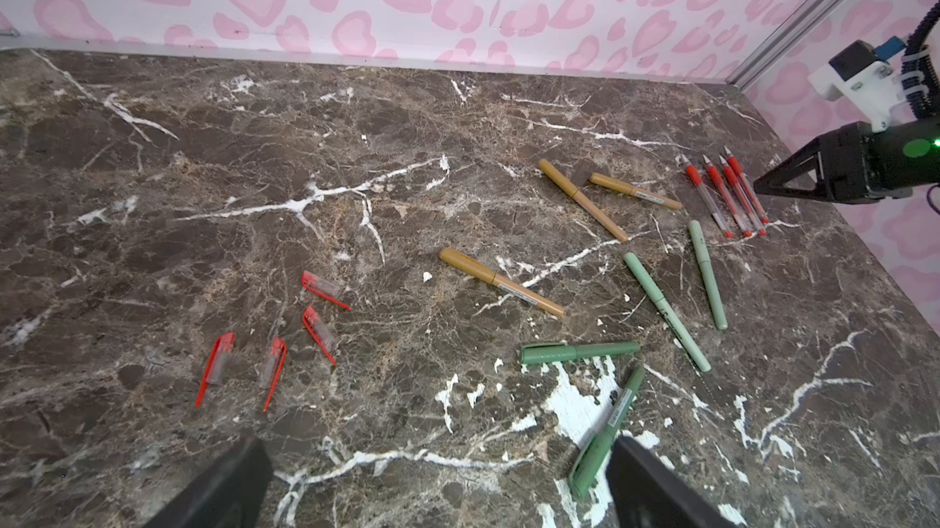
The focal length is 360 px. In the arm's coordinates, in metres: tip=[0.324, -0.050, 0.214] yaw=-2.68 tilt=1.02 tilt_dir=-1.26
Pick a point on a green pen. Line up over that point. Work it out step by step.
Green pen: pixel (631, 261)
Where the gripper would land: (362, 472)
Error right in the picture ≈ 0.290 m
Error up in the picture ≈ 0.197 m
Picture right, in the arm's axes = (cos(yaw), sin(yaw)) = (cos(-2.68), sin(-2.68)) = (-0.895, -0.445)
Picture up, in the arm's axes = (-sin(yaw), cos(yaw)) = (0.445, -0.895)
Move = error right × picture right + error up × picture up = 0.290 × (-0.895, -0.445) + 0.197 × (0.445, -0.895) = (-0.172, -0.305) m
Goal = tip + move = (0.324, -0.050) + (-0.172, -0.305) = (0.152, -0.355) m
Length of the move = √((-0.172)² + (-0.305)²) = 0.350 m
Lined up already (within 0.02 m)? 0.350 ≥ 0.02, so no
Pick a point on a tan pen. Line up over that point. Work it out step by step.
Tan pen: pixel (456, 259)
Where the gripper would land: (362, 472)
Error right in the picture ≈ 0.076 m
Error up in the picture ≈ 0.172 m
Picture right, in the arm's axes = (cos(yaw), sin(yaw)) = (cos(-2.68), sin(-2.68)) = (-0.895, -0.445)
Picture up, in the arm's axes = (-sin(yaw), cos(yaw)) = (0.445, -0.895)
Move = error right × picture right + error up × picture up = 0.076 × (-0.895, -0.445) + 0.172 × (0.445, -0.895) = (0.009, -0.188) m
Goal = tip + move = (0.324, -0.050) + (0.009, -0.188) = (0.333, -0.238) m
Length of the move = √(0.009² + (-0.188)²) = 0.188 m
Lined up already (within 0.02 m)? 0.188 ≥ 0.02, so no
